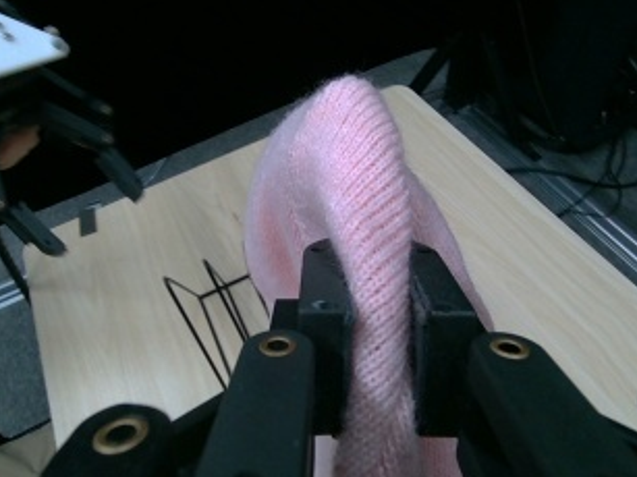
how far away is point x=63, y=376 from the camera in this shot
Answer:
I'd estimate 18.6 inches.
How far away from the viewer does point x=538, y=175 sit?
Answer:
Depth: 58.9 inches.
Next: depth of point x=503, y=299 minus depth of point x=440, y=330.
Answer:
Around 16.2 inches deeper.
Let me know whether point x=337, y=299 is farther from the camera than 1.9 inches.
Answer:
yes
